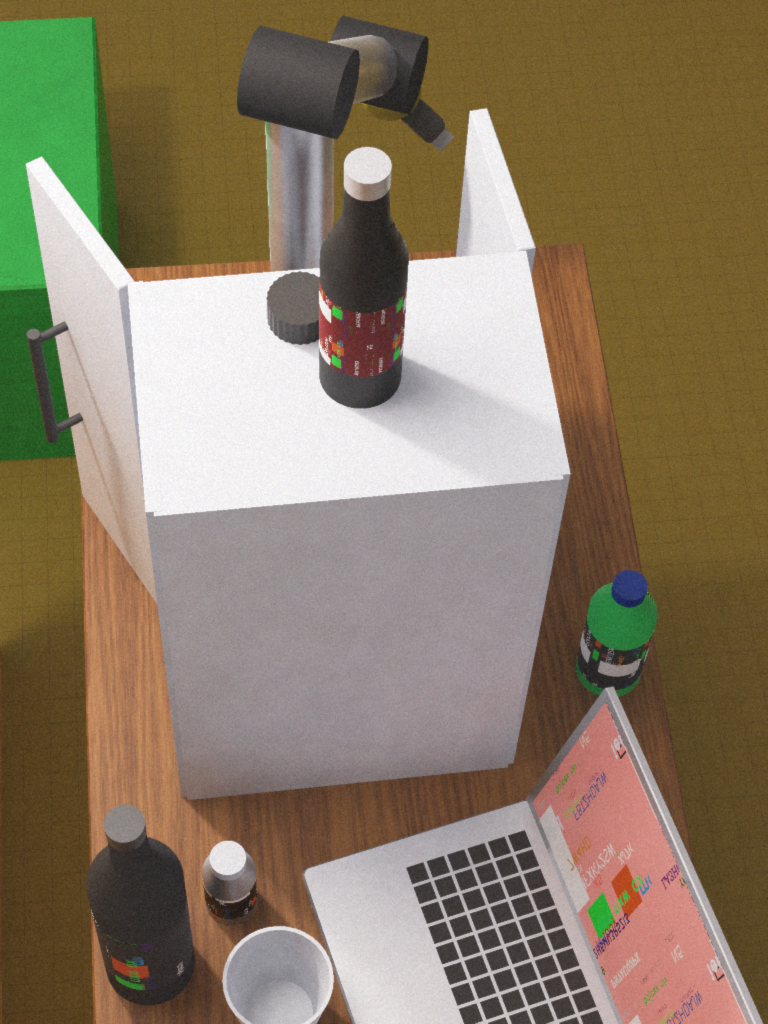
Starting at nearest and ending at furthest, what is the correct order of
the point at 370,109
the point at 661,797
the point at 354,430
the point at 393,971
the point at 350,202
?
the point at 350,202 → the point at 354,430 → the point at 661,797 → the point at 393,971 → the point at 370,109

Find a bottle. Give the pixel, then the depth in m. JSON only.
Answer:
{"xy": [140, 911], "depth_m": 1.636}

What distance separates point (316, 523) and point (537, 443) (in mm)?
167

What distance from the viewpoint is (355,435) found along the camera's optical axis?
1.523 meters

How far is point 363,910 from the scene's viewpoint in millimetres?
1841

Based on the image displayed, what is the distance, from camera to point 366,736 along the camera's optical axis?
1834 millimetres

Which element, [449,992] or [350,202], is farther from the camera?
[449,992]

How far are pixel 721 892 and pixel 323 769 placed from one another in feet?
3.450

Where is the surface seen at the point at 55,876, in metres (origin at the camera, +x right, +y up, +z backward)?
(-0.423, -0.470, -2.756)

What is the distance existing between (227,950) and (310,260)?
0.600m

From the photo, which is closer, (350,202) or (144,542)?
(350,202)

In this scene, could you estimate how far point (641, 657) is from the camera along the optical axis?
1.916 m

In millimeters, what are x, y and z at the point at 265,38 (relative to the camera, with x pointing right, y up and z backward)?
(-93, 373, -1683)

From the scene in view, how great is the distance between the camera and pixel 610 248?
331.5 cm

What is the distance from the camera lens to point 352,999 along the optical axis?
1800 millimetres

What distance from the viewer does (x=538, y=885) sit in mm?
1857

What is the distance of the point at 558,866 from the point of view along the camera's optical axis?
73.21 inches

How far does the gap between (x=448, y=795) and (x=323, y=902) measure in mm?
154
